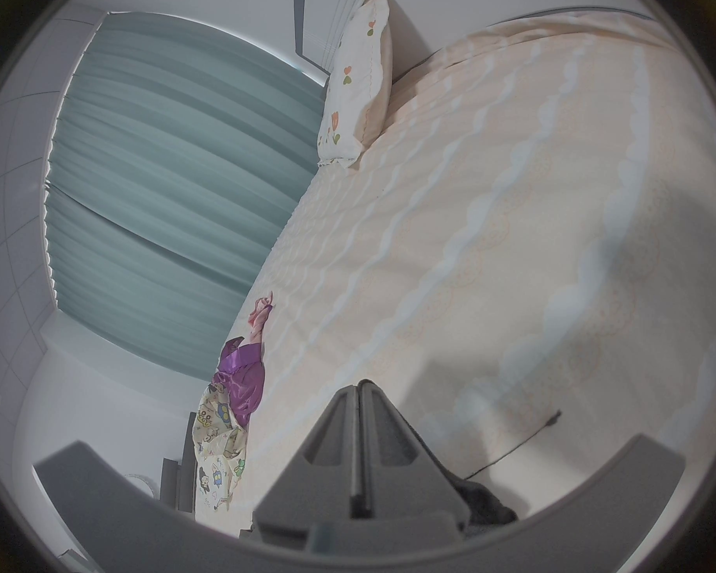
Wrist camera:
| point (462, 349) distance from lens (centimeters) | 10.0 |
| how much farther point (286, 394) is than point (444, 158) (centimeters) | 6.7 |
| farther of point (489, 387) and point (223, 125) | point (223, 125) |
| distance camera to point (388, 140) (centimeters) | 30.5 |
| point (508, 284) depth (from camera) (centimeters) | 9.1 |
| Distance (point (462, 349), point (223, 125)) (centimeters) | 158.3 |
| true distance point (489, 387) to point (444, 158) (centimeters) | 19.7 |
